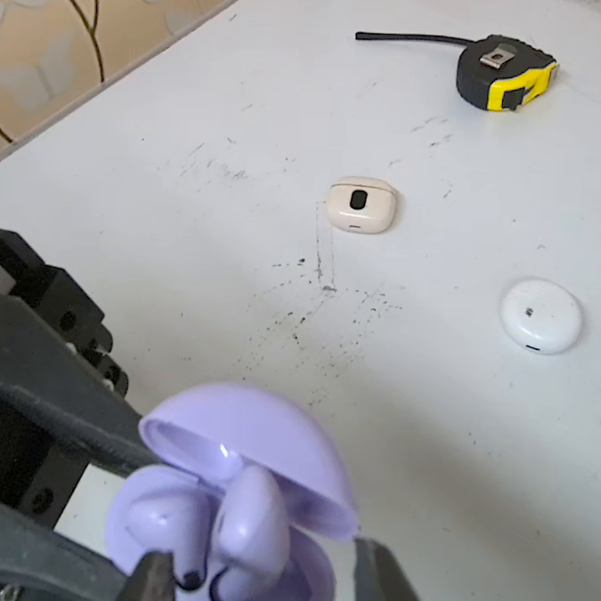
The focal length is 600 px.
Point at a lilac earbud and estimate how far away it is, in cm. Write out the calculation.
Location: (251, 528)
Edge pixels: (212, 537), (289, 537)
Size in pixels = 289 - 212 = 77 px
Physical size: about 1.4 cm
Depth = focal length * physical size / size in pixels = 600 * 1.4 / 77 = 10.9 cm
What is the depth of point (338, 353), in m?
0.415
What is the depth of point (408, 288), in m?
0.441
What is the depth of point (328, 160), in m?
0.531
